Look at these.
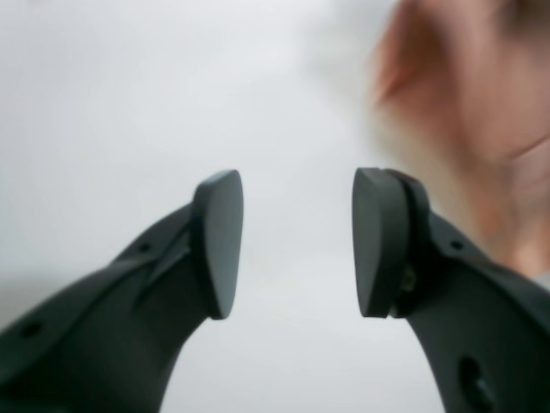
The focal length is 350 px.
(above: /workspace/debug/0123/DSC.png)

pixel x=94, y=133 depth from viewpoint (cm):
27.1
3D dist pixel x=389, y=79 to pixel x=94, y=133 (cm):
21.9
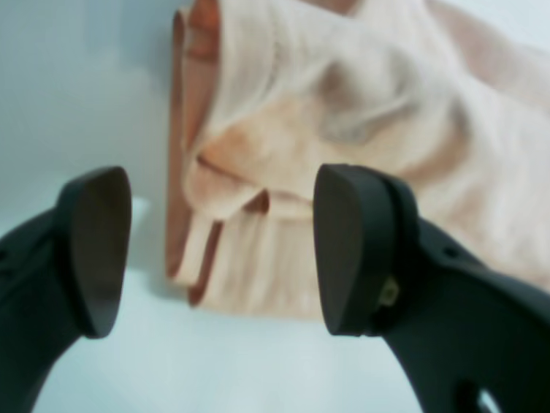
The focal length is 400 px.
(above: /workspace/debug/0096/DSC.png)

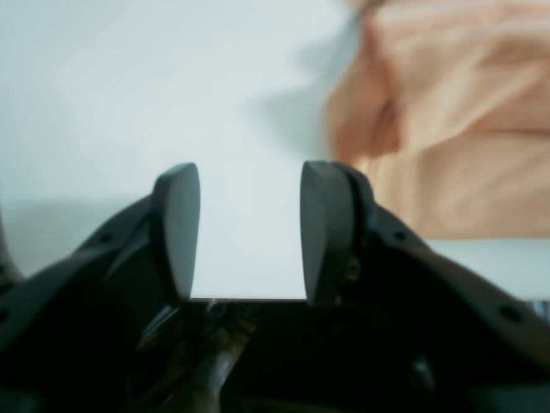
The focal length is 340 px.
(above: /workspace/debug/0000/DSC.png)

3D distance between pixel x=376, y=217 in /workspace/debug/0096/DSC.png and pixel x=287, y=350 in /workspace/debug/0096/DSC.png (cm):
13.5
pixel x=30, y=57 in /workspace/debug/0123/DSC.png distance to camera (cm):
27.5
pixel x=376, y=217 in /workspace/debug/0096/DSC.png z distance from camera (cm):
8.4
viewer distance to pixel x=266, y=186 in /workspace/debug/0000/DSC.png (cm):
22.3
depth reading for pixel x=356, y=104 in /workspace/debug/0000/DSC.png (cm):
20.4
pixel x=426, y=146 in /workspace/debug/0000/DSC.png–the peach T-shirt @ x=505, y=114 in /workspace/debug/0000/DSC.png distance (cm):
4.3
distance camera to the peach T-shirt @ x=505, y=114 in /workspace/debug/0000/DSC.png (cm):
19.3
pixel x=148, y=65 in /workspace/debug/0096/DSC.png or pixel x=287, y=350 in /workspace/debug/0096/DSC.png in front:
pixel x=148, y=65 in /workspace/debug/0096/DSC.png
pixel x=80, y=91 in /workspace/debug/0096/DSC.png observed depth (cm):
15.5
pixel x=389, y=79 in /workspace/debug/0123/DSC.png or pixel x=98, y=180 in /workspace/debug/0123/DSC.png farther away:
pixel x=98, y=180 in /workspace/debug/0123/DSC.png
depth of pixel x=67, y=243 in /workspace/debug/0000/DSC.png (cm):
23.2
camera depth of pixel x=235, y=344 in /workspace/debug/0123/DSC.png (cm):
25.1
